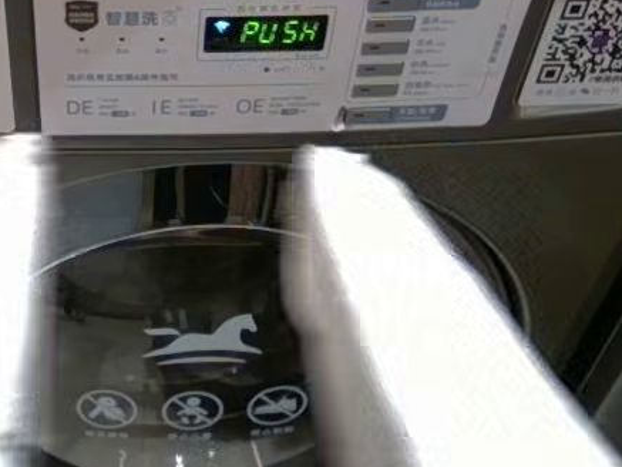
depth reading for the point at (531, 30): 59 centimetres
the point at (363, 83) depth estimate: 58 centimetres
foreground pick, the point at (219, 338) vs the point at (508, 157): the point at (508, 157)
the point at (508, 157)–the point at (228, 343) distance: 26 centimetres
